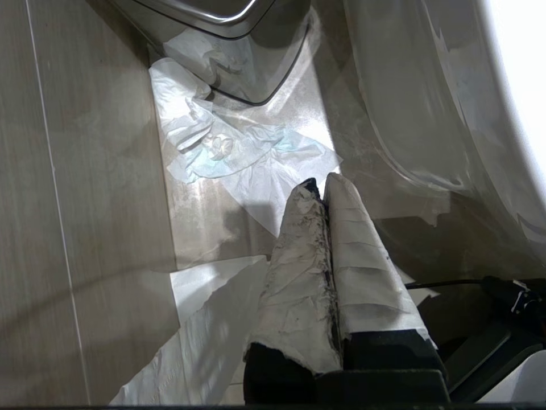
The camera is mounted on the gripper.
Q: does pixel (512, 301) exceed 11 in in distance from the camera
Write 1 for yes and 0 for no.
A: 1
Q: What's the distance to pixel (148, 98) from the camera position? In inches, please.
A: 23.8 in.
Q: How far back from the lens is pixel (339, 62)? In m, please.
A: 0.621 m.
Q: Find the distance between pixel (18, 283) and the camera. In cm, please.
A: 29.4 cm.
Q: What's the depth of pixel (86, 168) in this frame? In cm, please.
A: 41.6 cm.
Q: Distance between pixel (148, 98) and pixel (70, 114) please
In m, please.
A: 0.219 m.
